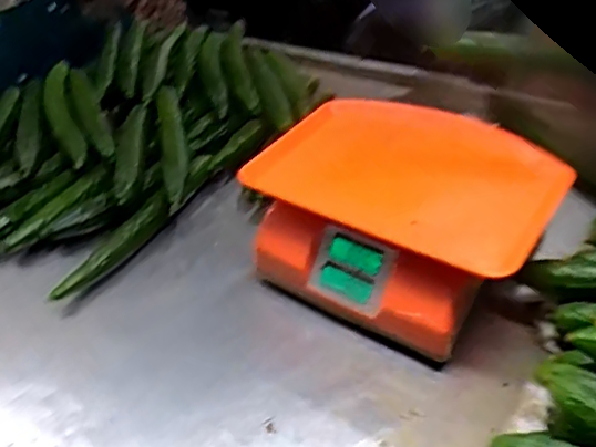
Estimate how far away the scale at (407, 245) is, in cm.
68.1
